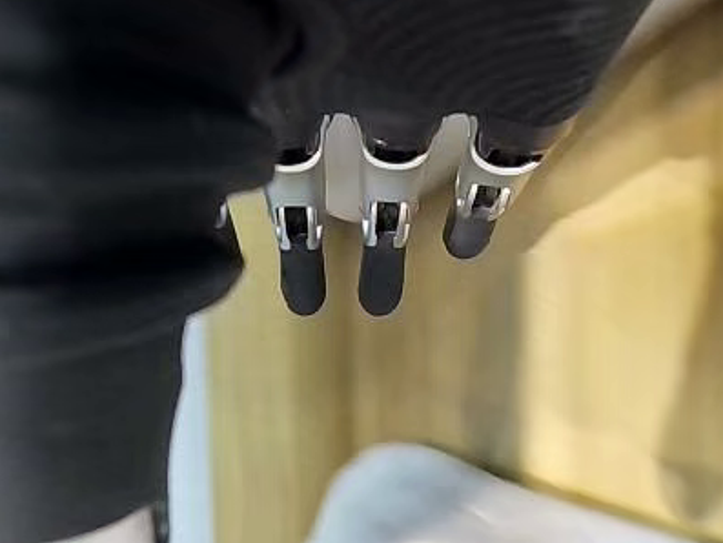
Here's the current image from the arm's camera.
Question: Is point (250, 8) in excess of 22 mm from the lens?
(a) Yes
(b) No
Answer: (a) Yes

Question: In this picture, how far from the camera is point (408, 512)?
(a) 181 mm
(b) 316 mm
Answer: (a) 181 mm

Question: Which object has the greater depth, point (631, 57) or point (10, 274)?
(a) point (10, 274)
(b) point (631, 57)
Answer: (b) point (631, 57)

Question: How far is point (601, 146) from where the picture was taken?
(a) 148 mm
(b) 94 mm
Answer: (a) 148 mm

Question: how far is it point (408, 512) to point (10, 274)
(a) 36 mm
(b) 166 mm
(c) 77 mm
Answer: (b) 166 mm

